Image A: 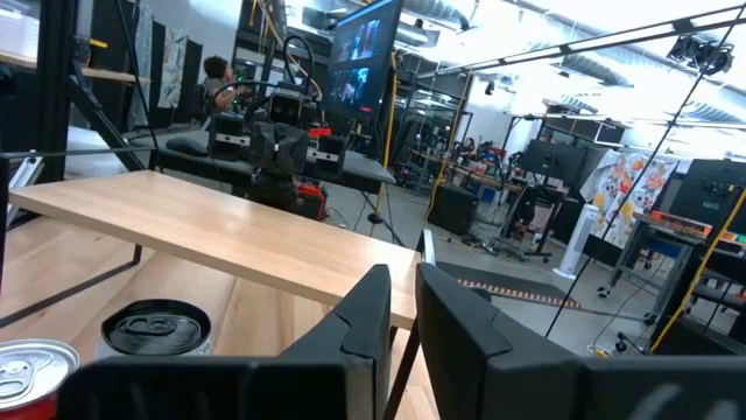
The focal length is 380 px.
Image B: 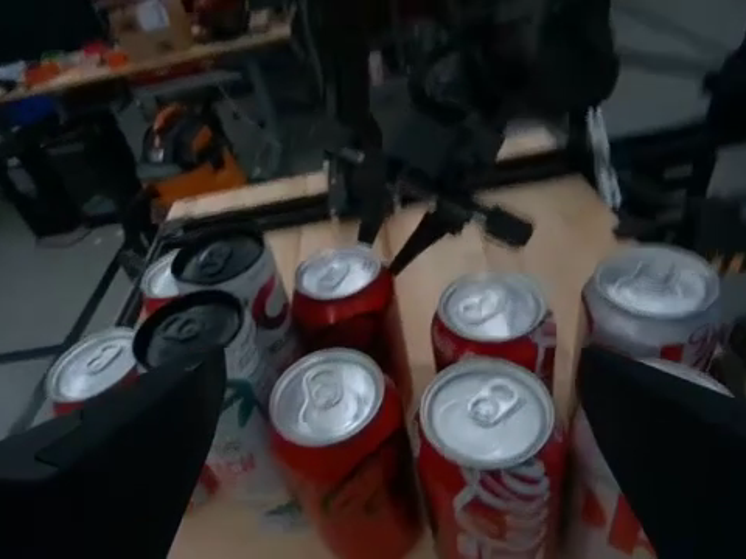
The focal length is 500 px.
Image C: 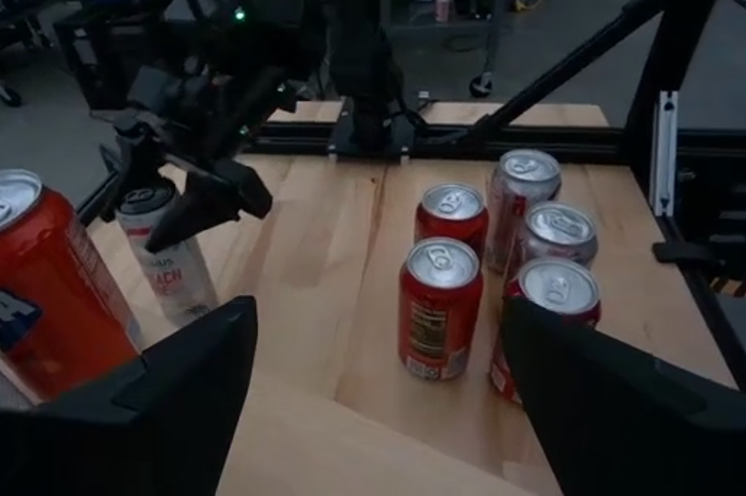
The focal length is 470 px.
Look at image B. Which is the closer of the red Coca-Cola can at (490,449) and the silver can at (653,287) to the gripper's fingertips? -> red Coca-Cola can
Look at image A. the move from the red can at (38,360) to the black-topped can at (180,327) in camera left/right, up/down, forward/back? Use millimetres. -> right 70 / up 14 / forward 10
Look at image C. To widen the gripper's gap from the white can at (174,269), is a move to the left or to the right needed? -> right
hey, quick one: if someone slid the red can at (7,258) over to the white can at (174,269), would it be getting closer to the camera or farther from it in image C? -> farther
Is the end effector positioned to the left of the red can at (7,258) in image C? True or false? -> False
